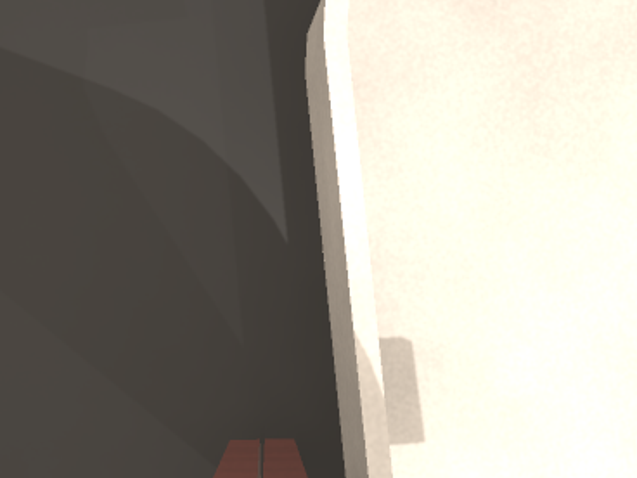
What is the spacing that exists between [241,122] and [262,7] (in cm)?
1.7

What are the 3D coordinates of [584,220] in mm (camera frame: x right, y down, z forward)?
(39, -3, 105)

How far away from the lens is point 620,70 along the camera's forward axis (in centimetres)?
10.6

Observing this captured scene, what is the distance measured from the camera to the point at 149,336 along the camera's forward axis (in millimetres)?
100

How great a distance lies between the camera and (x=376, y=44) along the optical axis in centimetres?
10.1

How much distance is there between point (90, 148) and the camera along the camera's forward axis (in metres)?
0.099

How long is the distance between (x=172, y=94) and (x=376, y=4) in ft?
0.106

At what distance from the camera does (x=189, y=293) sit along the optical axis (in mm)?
101

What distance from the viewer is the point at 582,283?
105mm

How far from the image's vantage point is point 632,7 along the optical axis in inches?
4.19

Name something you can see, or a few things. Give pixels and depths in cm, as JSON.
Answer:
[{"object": "tray", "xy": [591, 238], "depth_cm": 10.6}]

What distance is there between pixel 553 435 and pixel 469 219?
3.3 cm

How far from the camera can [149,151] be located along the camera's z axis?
100 millimetres

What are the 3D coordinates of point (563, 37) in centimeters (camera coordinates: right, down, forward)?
(3.6, -3.0, 10.5)
